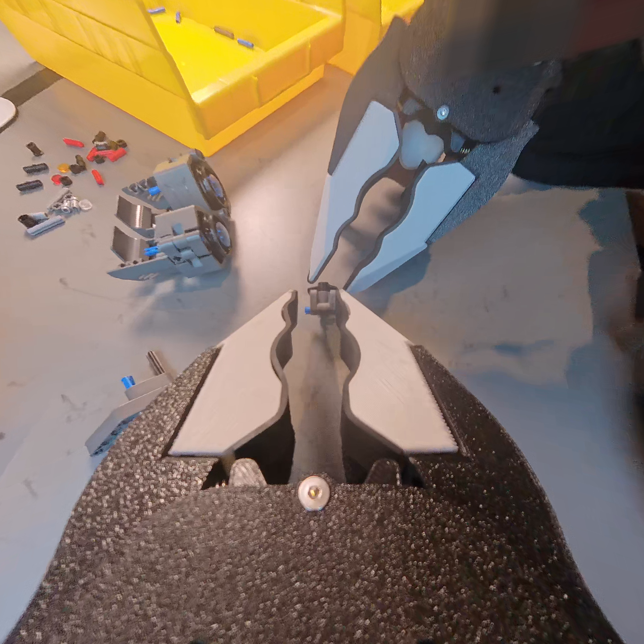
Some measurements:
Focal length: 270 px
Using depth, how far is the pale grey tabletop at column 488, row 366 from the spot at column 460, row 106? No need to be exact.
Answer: About 6 inches
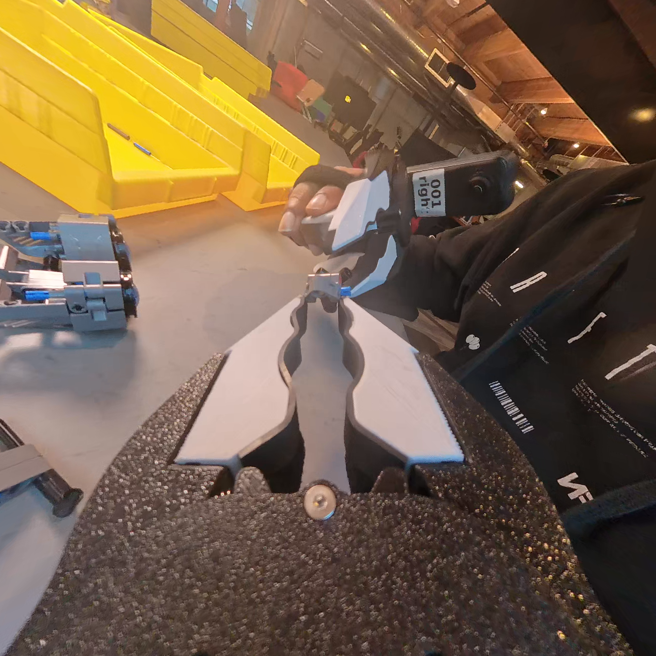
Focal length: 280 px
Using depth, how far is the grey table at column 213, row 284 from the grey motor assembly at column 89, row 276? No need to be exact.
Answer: About 5 inches
